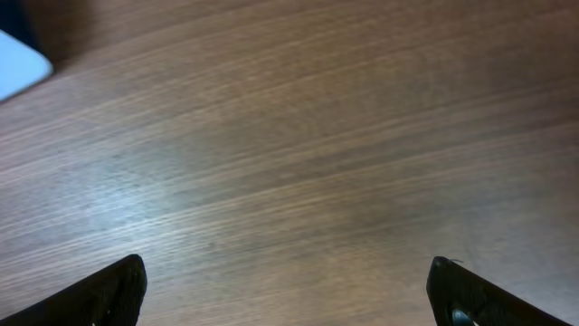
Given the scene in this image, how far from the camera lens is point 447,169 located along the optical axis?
19.4 cm

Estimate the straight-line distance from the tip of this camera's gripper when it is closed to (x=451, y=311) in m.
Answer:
0.049

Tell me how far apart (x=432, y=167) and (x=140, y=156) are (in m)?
0.205

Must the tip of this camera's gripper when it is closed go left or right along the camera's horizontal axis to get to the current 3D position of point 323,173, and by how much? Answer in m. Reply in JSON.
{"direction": "right", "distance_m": 0.025}

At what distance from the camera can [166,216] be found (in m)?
0.210

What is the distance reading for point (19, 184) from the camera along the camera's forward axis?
0.222 m

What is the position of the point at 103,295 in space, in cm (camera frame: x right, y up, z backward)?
(-4.7, -3.4, -7.4)

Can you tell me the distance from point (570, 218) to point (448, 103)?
0.344 feet

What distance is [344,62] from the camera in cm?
20.3

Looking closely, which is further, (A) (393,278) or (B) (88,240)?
(B) (88,240)

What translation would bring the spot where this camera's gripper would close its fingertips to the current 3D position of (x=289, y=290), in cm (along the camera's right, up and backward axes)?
(0.2, -5.3, -10.5)

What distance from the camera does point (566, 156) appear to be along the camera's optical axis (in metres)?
0.187

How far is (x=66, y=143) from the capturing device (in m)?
0.220

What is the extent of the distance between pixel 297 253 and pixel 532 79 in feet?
0.637

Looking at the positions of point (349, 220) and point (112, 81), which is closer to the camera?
point (349, 220)

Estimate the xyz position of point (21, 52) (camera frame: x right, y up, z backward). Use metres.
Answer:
(-0.177, 0.073, -0.194)

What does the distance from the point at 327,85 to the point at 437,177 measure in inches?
3.77

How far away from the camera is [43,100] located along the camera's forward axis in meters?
0.223

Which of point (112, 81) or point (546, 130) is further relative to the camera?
point (112, 81)

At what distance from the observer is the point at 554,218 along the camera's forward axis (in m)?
0.186

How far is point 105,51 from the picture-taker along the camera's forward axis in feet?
0.722

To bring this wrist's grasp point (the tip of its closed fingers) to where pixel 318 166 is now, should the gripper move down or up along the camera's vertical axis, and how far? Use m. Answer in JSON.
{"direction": "up", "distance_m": 0.032}

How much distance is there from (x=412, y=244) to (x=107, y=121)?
9.23 inches

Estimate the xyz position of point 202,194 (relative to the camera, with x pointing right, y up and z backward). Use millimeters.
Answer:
(-60, -23, -208)

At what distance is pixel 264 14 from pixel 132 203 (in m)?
0.167
